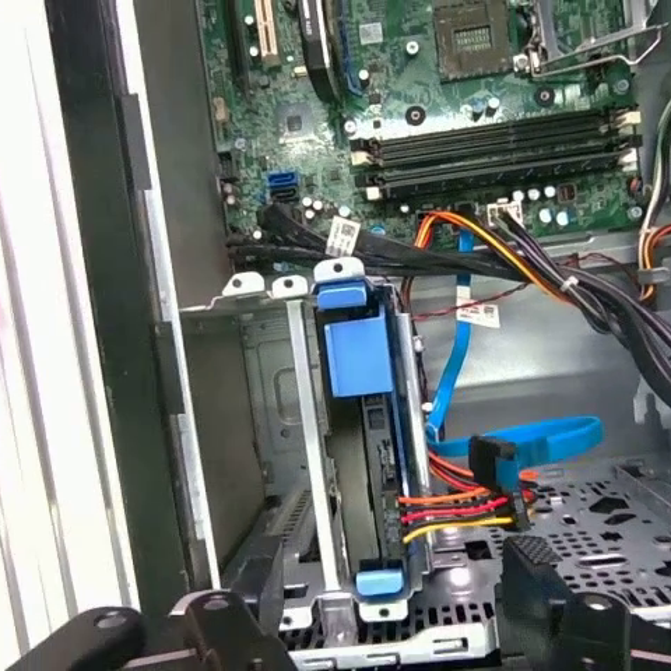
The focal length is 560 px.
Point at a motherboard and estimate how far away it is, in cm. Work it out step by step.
Position in the image: (376, 112)
Edge pixels: (214, 120), (638, 120)
Size in the image = 638 - 214 = 424 px
True size ≈ 24.0 cm
Depth = focal length · true size / size in the image = 560 · 24.0 / 424 = 31.7 cm
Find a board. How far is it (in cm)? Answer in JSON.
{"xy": [273, 126], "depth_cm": 32.9}
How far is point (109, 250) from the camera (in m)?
0.180
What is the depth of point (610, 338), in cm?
34.2
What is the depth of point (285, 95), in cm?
32.8
